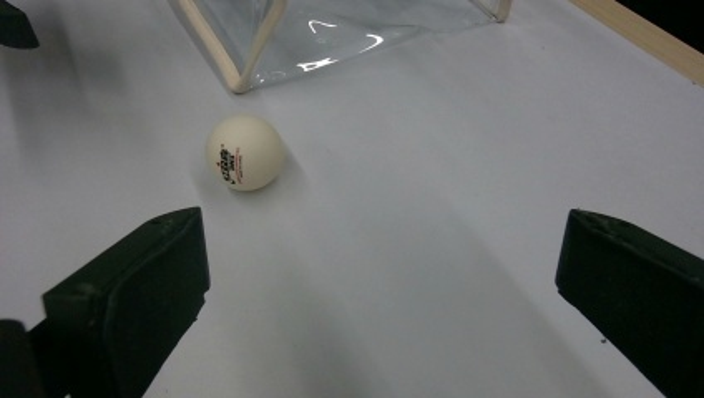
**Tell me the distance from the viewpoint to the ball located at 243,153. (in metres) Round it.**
From the lens, the ball located at 243,153 is about 0.17 meters away.

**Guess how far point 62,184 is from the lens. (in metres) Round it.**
The depth of point 62,184 is 0.19 meters.

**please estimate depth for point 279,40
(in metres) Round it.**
Point 279,40 lies at roughly 0.28 meters from the camera.

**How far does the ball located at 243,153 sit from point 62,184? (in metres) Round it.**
The distance from point 62,184 to the ball located at 243,153 is 0.11 meters.

